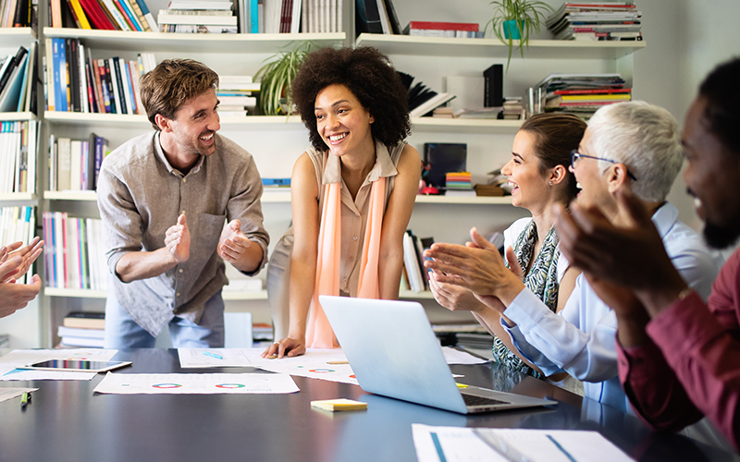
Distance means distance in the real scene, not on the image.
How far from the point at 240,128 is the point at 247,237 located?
1.28m

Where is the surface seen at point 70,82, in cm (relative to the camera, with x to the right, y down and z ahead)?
(-153, -76, 285)

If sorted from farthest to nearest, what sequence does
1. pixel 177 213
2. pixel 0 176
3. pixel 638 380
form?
1. pixel 0 176
2. pixel 177 213
3. pixel 638 380

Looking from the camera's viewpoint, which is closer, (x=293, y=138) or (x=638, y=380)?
(x=638, y=380)

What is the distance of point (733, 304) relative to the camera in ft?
2.58

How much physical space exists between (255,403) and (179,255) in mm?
850

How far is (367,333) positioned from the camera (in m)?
1.02

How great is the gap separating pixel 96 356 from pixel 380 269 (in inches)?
37.3

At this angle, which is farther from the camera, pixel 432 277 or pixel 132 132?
pixel 132 132

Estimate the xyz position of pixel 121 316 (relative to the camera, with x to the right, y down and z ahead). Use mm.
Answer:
(-947, 326, 2121)

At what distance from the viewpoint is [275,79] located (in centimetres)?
286

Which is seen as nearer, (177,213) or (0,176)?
(177,213)

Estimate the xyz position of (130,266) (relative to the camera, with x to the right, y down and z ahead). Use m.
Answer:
(-0.81, 0.12, 1.89)

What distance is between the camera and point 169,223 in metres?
2.05

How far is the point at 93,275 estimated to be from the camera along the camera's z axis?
2.86 metres

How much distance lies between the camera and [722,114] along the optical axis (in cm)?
61

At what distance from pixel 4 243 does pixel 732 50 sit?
3742 millimetres

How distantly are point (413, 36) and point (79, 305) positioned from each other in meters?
2.34

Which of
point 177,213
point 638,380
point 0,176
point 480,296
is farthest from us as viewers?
point 0,176

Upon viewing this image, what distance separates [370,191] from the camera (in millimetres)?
2055

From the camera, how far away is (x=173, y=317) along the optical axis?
2082 mm

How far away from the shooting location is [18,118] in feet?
9.18

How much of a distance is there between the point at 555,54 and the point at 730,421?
285 cm
